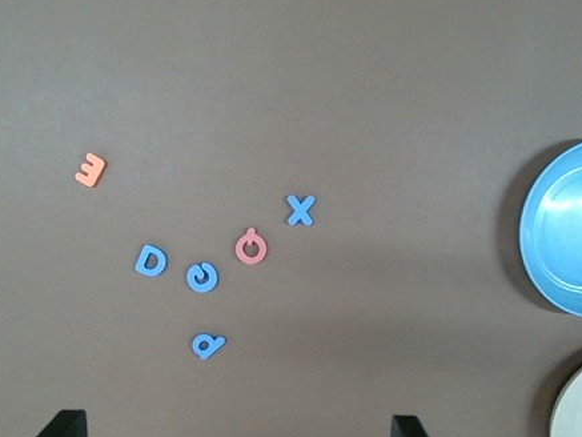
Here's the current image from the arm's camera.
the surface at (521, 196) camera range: 59 cm
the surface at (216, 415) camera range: 57 cm
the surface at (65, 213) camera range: 54 cm
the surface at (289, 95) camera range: 55 cm
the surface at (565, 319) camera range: 60 cm
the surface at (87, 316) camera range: 55 cm
